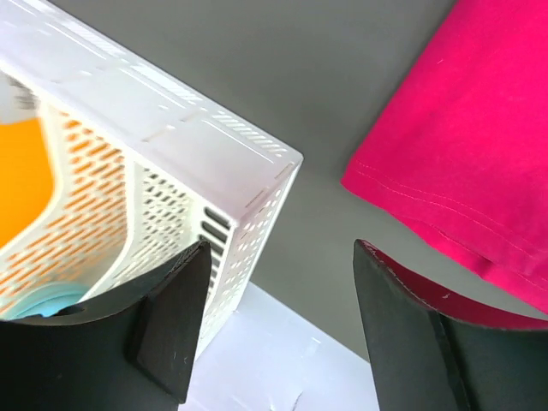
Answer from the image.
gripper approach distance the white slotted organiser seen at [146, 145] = 8.1 centimeters
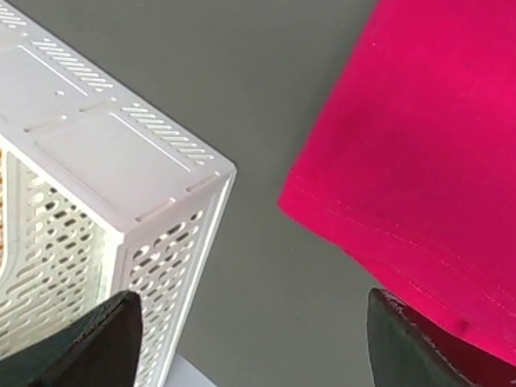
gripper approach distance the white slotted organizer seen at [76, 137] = 13.6 centimeters
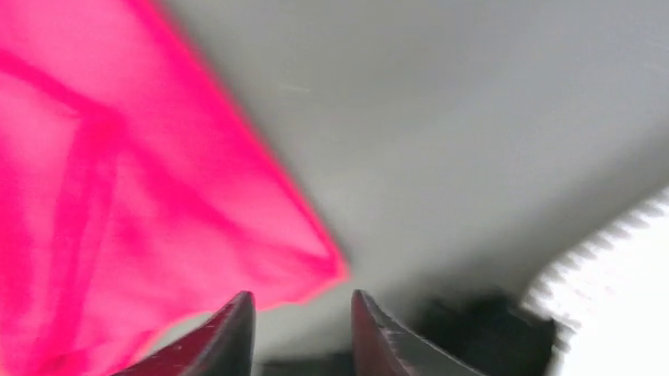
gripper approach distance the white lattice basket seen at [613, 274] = 6.5 centimeters
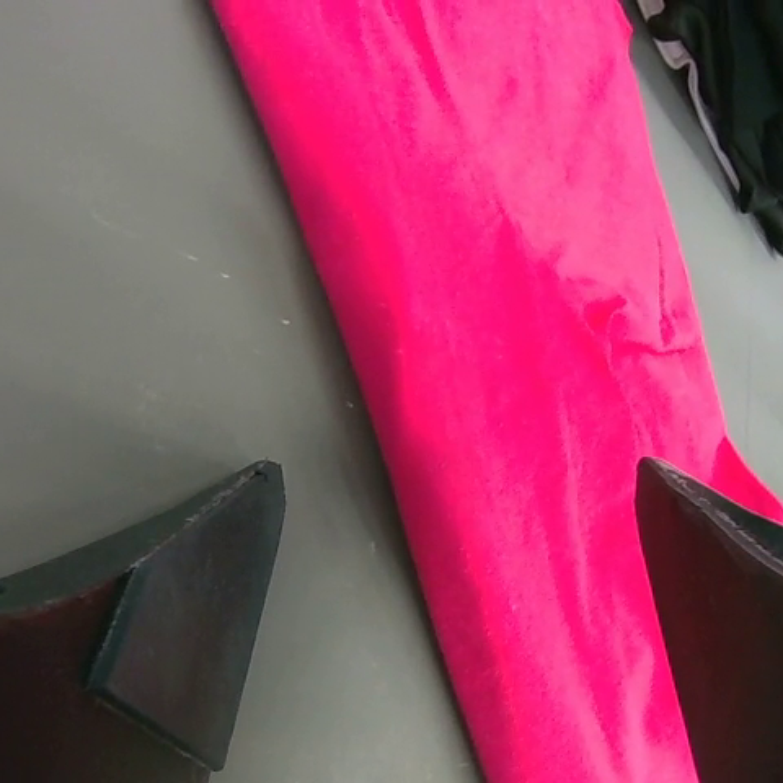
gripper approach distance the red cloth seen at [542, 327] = 8.2 centimeters
